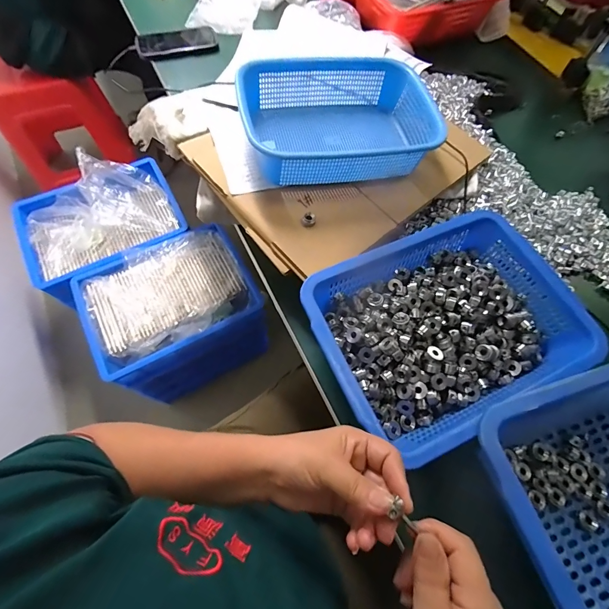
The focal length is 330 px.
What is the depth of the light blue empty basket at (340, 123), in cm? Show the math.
Edge pixels: (243, 127), (442, 116)
Physical size ≈ 30.5 cm
Size in pixels = √((442 - 243)² + (127 - 116)²) = 199 px
Distance = focal length × physical size / size in pixels = 330 × 30.5 / 199 = 50.6 cm
